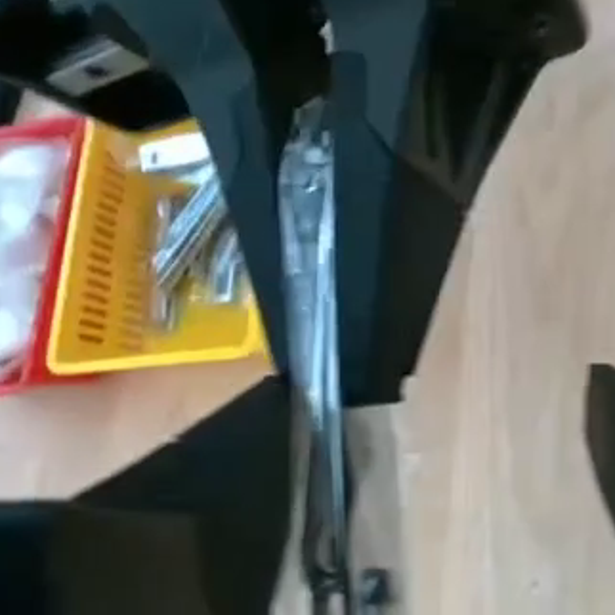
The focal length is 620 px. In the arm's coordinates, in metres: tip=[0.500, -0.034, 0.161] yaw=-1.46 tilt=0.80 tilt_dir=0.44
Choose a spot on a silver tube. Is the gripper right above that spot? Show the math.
Silver tube: at (314, 340)
Where the gripper would land: (447, 385)
Offset right in the picture ≈ -0.012 m
Offset up in the picture ≈ 0.001 m
Picture right, in the arm's axes = (cos(yaw), sin(yaw)) = (cos(-1.46), sin(-1.46)) = (0.111, -0.994)
Picture up, in the arm's axes = (-sin(yaw), cos(yaw)) = (0.994, 0.111)
Move = offset right × picture right + offset up × picture up = -0.012 × (0.111, -0.994) + 0.001 × (0.994, 0.111) = (0.000, 0.012) m
Goal = tip + move = (0.500, -0.034) + (0.000, 0.012) = (0.500, -0.022) m
Length of the move = √(0.000² + 0.012²) = 0.012 m
Lined up (within 0.02 m)? 0.012 < 0.02, so yes
